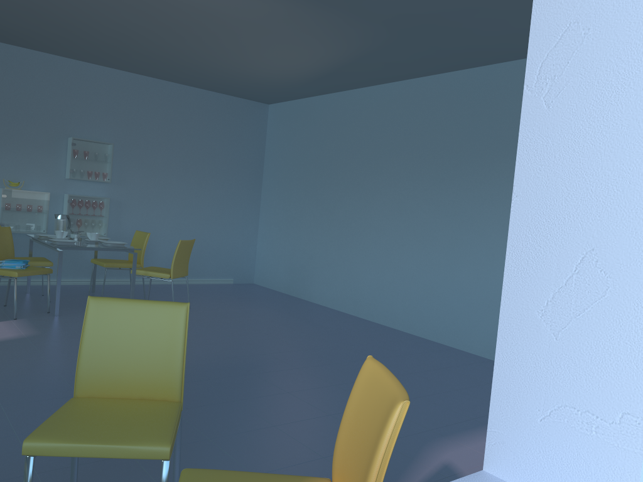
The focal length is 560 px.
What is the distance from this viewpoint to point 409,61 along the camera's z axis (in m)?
5.04

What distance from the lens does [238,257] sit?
7631mm

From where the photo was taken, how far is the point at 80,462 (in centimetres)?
217

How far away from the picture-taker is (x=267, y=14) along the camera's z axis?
4.15m

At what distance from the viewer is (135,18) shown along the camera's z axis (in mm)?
4527

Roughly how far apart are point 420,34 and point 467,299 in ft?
7.19

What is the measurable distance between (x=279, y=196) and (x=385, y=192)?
2094 mm

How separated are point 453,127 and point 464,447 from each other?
322cm

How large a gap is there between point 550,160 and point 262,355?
3.49 meters

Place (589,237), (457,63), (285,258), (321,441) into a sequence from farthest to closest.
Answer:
1. (285,258)
2. (457,63)
3. (321,441)
4. (589,237)

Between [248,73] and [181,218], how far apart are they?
6.86 ft

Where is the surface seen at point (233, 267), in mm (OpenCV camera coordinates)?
(-1204, 356, 7600)

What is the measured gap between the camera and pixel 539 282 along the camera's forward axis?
73cm

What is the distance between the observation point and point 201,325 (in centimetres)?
483

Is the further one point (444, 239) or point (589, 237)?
point (444, 239)

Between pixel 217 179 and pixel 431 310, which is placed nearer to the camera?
pixel 431 310

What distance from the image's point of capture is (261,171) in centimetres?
774

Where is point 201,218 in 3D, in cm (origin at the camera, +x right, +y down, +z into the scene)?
(-156, -30, 724)

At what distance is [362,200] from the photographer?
5.97 metres

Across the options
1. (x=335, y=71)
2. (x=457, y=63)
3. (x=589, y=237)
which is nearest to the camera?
(x=589, y=237)

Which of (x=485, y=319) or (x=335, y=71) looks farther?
(x=335, y=71)

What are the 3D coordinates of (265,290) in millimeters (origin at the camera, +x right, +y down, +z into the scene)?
(-726, 644, 7280)

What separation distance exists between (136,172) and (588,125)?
653cm
